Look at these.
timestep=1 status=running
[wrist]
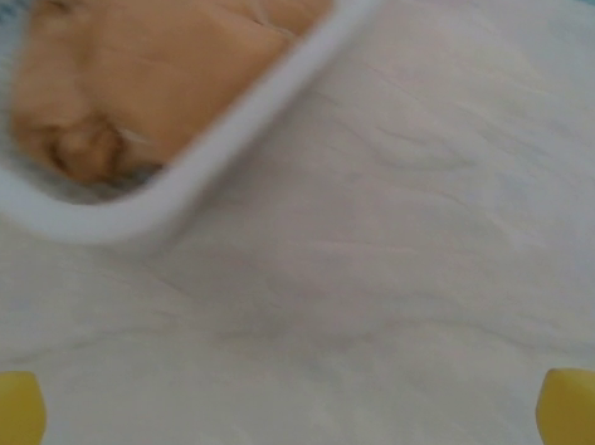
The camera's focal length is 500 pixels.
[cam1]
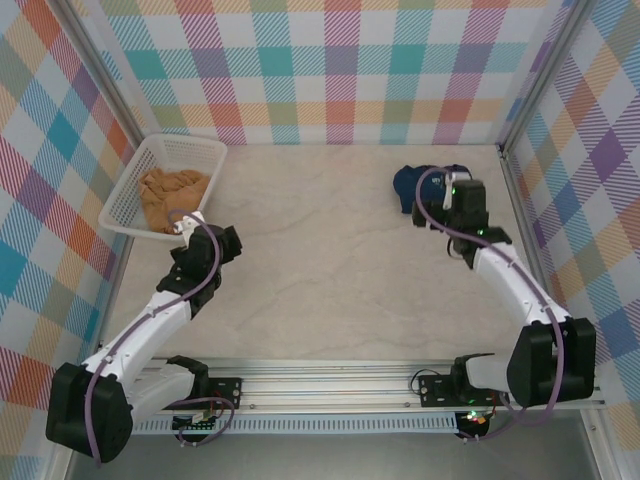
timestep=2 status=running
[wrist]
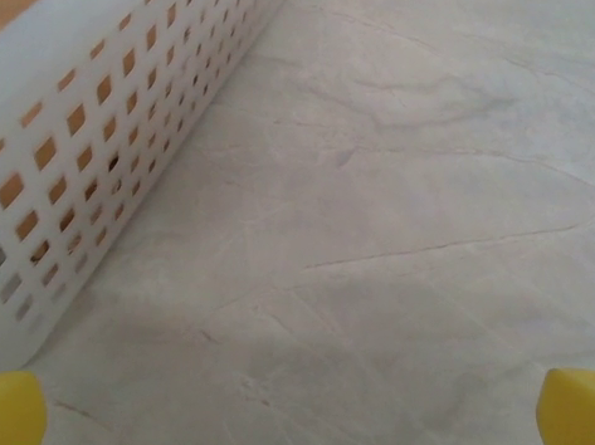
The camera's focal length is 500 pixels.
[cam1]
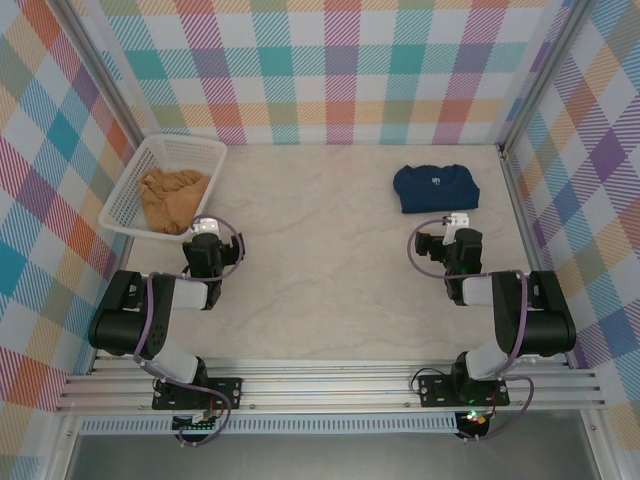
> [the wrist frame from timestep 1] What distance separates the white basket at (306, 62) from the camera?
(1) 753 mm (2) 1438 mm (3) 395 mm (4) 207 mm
(4)
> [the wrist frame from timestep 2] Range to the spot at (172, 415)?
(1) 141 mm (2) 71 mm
(1)
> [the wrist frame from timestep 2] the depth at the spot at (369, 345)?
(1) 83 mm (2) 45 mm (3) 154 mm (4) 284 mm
(3)
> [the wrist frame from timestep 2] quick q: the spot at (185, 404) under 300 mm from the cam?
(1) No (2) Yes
(2)
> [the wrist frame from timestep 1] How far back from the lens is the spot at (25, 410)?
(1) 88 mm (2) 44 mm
(1)
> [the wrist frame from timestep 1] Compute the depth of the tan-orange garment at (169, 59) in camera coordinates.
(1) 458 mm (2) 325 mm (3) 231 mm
(3)
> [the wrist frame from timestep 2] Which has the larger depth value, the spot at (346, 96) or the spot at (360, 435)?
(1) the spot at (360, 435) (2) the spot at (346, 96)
(2)
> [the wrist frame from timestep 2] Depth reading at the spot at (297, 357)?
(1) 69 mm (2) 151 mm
(2)
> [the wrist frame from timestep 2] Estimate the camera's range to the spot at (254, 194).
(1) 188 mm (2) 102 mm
(1)
